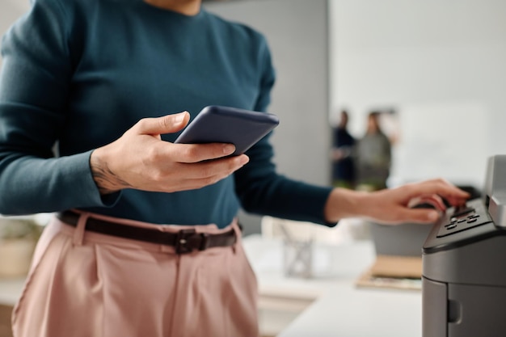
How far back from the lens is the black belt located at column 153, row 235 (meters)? Close to 1.220 meters.
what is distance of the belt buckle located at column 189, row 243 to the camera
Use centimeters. Close to 124.5 centimeters.
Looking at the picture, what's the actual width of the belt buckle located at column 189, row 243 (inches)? Around 1.9 inches across.
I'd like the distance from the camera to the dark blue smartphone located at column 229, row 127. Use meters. The dark blue smartphone located at column 229, row 127 sits about 0.938 meters away.
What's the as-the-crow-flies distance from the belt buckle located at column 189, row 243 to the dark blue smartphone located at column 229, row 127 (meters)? I'd say 0.353 meters.
